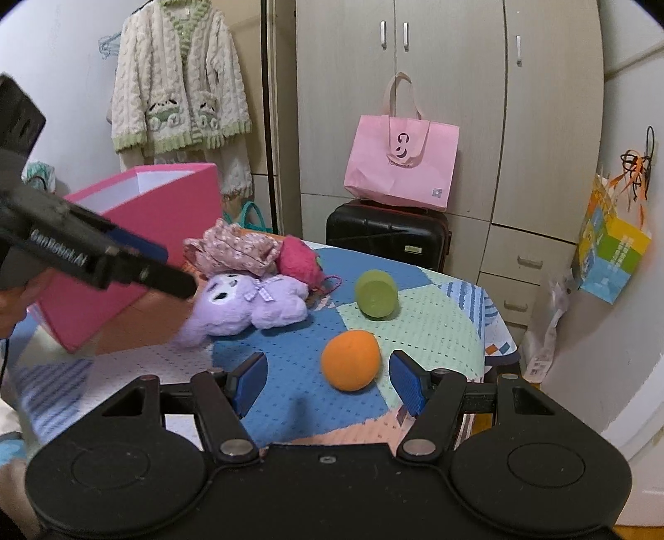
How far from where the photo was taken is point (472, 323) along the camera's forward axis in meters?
0.282

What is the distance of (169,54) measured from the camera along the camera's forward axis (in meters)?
0.748

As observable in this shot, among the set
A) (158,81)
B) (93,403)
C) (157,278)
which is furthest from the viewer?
(158,81)

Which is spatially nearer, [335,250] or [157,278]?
[157,278]

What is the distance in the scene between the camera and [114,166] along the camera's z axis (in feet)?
4.133

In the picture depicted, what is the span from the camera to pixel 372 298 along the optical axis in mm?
275

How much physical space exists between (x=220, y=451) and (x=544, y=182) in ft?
3.528

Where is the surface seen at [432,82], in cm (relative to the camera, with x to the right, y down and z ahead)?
(32.3, -63.2, 75.9)

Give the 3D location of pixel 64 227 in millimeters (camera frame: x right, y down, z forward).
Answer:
(-125, -29, 106)

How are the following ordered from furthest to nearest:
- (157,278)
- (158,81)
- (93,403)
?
(158,81) > (93,403) > (157,278)

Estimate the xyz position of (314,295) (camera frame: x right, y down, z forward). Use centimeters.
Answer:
(-1.3, 0.7, 31.4)

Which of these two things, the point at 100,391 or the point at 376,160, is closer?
the point at 100,391

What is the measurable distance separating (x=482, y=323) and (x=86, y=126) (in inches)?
68.93

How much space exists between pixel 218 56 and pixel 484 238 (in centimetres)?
120.5

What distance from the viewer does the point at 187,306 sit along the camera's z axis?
29.9 cm

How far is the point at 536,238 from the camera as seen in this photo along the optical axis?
0.871 m

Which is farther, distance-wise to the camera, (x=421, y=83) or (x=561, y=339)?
(x=561, y=339)

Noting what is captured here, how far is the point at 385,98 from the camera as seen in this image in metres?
0.833

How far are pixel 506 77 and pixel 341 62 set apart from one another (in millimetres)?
531

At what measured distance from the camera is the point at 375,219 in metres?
0.869

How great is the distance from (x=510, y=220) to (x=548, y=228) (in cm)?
14.4

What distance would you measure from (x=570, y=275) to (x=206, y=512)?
3.827 feet

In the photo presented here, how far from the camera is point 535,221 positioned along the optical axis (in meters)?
0.844
